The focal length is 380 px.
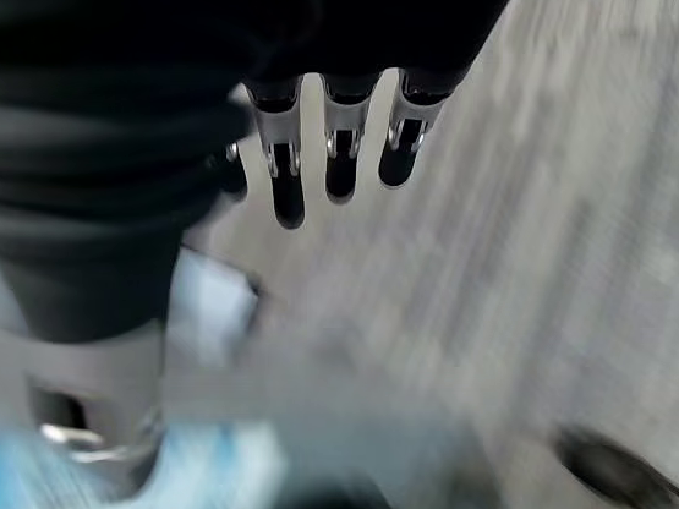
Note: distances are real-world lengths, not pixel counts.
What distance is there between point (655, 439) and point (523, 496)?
0.616 feet

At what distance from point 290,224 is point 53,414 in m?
0.13

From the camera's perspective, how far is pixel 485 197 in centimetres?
77.8

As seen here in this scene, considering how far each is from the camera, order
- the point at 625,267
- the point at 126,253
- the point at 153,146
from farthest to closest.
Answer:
the point at 625,267 → the point at 126,253 → the point at 153,146

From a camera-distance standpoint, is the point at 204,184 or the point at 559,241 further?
the point at 559,241

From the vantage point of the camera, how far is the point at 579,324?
637mm

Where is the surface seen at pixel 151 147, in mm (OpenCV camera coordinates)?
(-30, -17, 61)

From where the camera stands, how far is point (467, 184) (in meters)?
0.79

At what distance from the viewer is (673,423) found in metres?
0.53

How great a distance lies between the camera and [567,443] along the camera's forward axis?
572 mm

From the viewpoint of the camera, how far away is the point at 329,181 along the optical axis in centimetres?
18.9

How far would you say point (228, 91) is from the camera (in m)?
0.06

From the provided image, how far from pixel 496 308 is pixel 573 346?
0.405 ft

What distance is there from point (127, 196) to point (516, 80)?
37.35 inches

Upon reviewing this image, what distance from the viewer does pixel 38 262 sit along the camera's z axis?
77 mm

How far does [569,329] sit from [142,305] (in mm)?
689

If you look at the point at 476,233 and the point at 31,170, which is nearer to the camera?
the point at 31,170

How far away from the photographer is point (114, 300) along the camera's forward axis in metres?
0.10

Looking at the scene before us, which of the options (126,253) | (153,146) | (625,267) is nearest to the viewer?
(153,146)

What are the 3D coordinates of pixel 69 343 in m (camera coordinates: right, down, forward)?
(-0.076, 0.025, 0.101)

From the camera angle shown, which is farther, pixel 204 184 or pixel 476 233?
pixel 476 233

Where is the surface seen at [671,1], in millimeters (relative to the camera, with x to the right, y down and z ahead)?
(604, -460, 784)

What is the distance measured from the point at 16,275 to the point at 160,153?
5.1cm
